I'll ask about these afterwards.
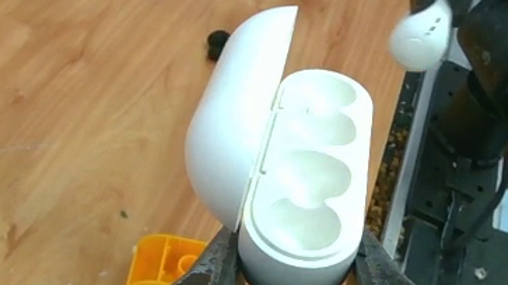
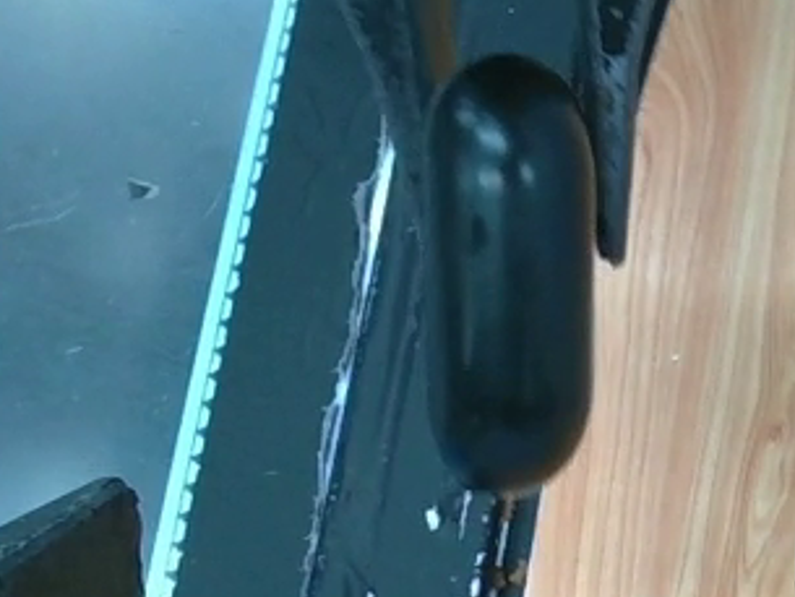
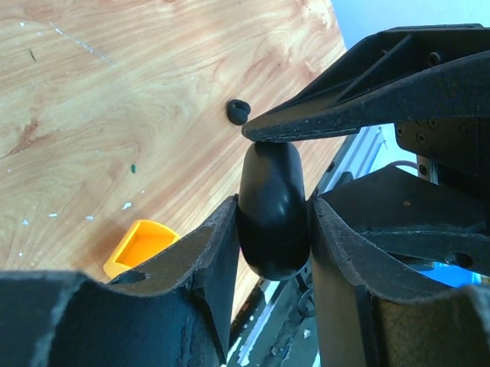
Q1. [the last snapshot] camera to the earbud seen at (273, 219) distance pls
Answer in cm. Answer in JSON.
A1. {"value_cm": 12.0}

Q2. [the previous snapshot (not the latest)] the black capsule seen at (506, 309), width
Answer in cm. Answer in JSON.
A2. {"value_cm": 2.4}

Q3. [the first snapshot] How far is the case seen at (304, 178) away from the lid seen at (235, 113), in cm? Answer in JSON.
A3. {"value_cm": 2.0}

